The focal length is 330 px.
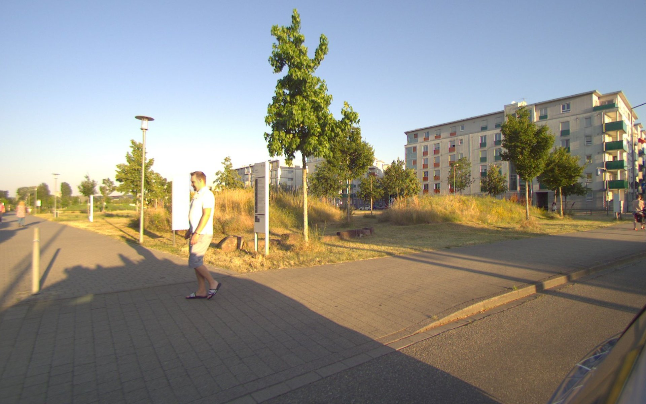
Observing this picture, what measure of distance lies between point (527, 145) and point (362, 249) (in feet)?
38.0

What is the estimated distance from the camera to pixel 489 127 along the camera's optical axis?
65.1 m

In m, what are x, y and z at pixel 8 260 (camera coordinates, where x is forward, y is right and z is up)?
(7.27, -6.74, -1.29)

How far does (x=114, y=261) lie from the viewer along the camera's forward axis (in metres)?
7.11

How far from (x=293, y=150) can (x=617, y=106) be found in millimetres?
62108

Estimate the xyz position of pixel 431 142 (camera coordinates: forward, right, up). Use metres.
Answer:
(74.74, 25.14, 11.85)

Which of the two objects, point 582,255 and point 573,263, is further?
point 582,255

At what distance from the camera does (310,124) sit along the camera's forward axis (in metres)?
8.25

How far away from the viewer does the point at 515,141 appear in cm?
1548

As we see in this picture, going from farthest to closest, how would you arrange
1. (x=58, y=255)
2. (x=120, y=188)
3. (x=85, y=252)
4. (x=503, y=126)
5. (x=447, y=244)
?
(x=120, y=188), (x=503, y=126), (x=447, y=244), (x=85, y=252), (x=58, y=255)

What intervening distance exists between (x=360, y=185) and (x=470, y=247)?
23527mm

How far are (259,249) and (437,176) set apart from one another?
70.7 meters

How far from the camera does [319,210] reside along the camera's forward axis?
2342 centimetres

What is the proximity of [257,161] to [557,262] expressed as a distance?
698 centimetres

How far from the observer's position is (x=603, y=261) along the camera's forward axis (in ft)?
24.3

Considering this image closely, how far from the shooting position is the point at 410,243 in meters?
9.81

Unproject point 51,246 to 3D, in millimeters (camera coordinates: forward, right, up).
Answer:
(9741, -7803, -1346)

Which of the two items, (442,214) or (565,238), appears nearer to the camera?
(565,238)

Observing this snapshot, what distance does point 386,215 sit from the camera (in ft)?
71.3

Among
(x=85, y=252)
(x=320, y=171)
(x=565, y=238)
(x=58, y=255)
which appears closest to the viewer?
(x=58, y=255)

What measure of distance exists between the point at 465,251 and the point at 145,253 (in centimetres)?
821

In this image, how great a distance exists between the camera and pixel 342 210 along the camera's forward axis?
83.0ft

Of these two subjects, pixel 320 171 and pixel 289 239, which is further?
pixel 320 171
